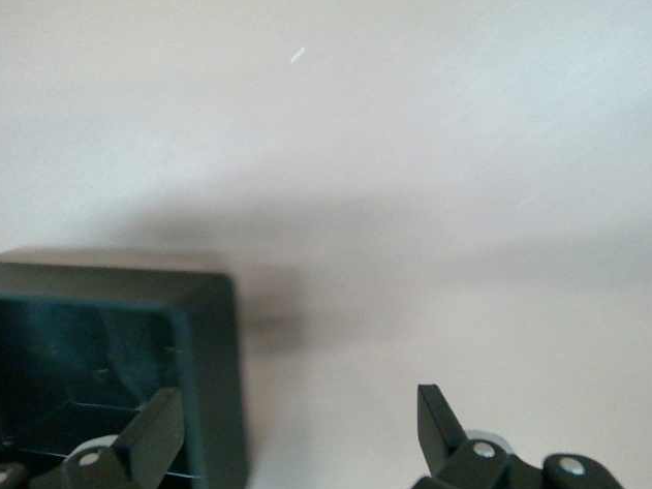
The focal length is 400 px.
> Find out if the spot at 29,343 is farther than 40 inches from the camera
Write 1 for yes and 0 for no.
0
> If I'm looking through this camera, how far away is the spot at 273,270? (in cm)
34.8 centimeters
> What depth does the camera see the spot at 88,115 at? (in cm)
35.4 centimeters
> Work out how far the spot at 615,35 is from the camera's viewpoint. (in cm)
25.8 centimeters
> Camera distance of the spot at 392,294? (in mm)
329 millimeters
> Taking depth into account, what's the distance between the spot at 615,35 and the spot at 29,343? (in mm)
553 millimeters
